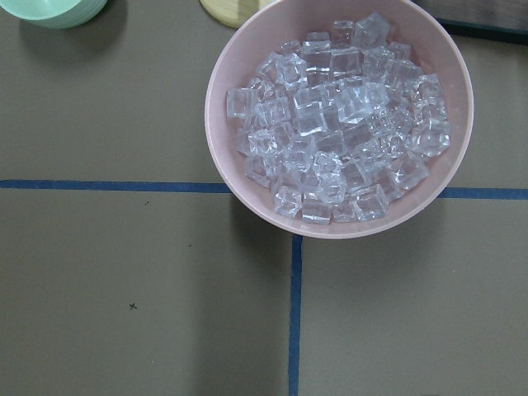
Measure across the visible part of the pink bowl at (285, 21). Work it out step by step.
Real span: about 20.4 cm
Edges: (205, 119), (472, 119)
Span in the image = 472 - 205 = 267 px
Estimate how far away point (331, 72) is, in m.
0.335
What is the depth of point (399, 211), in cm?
29.6
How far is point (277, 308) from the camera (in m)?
0.375
